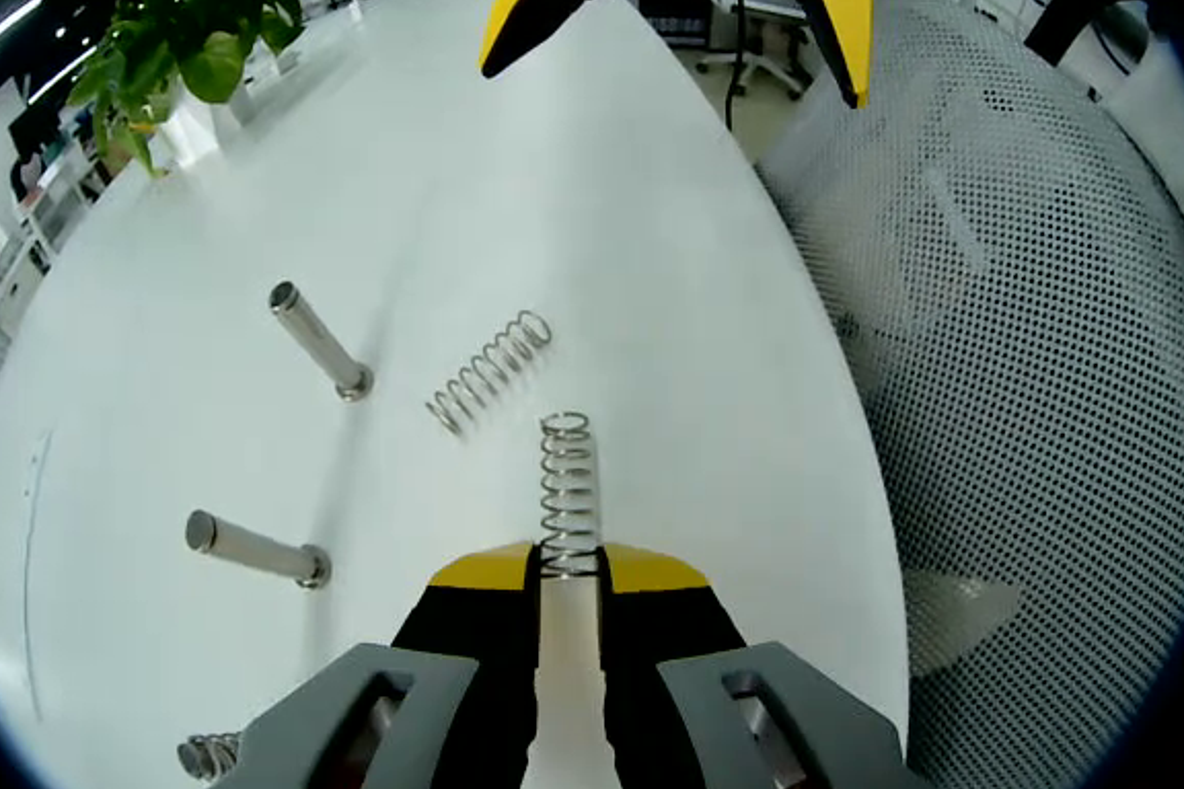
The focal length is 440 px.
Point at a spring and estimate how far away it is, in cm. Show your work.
Location: (525, 335)
Edges: (440, 422), (542, 320)
Size in the image = sqrt((542 - 440)^2 + (422 - 320)^2) = 144 px
True size: about 5.8 cm
Distance = focal length * true size / size in the image = 440 * 5.8 / 144 = 17.7 cm
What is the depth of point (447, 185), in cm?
23.6
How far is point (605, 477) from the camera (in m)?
0.14
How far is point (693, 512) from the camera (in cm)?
13.0
